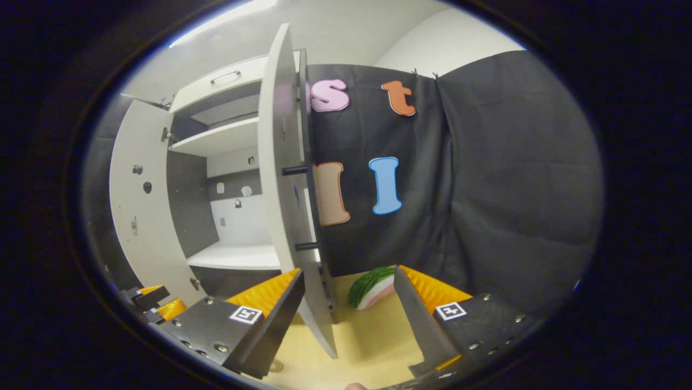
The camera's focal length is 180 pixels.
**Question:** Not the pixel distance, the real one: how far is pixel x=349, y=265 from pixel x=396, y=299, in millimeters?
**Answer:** 324

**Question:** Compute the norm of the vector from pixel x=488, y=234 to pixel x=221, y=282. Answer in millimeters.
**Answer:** 1262

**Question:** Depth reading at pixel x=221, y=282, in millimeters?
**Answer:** 523

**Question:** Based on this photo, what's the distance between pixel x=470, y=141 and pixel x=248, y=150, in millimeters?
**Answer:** 1026

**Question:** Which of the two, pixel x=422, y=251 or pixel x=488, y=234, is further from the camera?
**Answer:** pixel x=422, y=251

